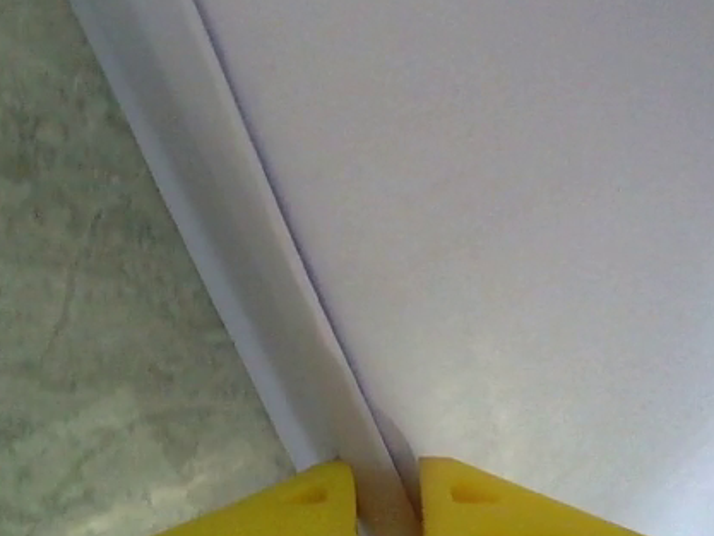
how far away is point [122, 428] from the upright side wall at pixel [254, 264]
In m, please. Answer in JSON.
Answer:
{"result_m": 0.035}
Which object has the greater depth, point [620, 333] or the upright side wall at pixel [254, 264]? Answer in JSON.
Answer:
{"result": "point [620, 333]"}
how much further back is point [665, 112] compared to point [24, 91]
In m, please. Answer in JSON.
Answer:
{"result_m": 0.064}
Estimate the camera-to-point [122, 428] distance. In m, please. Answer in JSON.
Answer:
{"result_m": 0.114}
